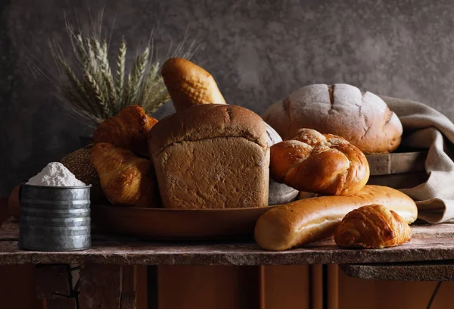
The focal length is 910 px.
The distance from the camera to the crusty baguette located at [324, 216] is 1.474 m.
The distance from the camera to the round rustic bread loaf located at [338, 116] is 1.855 m.
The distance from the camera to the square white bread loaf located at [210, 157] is 1.517 m.
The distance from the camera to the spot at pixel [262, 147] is 1.524 m.
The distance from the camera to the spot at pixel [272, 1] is 2.180 m.
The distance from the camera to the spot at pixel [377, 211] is 1.432 m.
